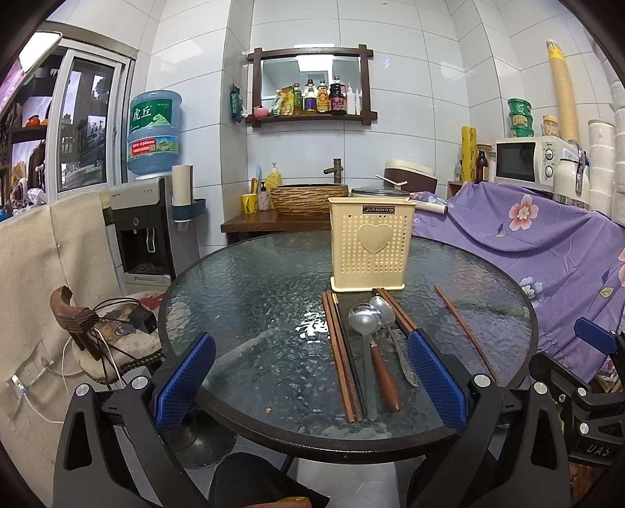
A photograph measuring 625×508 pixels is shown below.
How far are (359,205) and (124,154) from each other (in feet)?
3.925

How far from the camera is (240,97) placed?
101.2 centimetres

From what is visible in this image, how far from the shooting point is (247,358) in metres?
0.264

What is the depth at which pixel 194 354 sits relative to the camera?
0.090 metres

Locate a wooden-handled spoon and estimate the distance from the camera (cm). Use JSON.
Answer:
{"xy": [371, 344], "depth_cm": 27.3}

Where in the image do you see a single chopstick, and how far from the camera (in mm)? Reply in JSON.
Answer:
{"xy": [466, 331], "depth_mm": 282}

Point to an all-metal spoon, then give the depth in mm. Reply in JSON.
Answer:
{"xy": [393, 336], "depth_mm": 290}

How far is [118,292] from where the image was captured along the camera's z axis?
87.0 centimetres

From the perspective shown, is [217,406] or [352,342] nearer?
[217,406]

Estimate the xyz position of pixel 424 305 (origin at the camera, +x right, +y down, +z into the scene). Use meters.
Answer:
(0.186, 0.071, 0.363)

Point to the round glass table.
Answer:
(242, 297)

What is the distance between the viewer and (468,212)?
0.940 metres

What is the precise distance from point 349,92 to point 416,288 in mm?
1242

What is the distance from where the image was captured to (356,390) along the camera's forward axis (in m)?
0.217

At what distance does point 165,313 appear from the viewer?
344 millimetres

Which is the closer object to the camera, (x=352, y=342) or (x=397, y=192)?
(x=352, y=342)

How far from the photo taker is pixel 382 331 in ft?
1.001

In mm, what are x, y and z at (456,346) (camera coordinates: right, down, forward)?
(190, 110, 262)

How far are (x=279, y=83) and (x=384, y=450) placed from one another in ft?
5.468

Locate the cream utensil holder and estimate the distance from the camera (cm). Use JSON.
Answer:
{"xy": [369, 244], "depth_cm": 38.2}

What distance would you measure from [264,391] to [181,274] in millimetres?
396

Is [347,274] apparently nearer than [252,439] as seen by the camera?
No
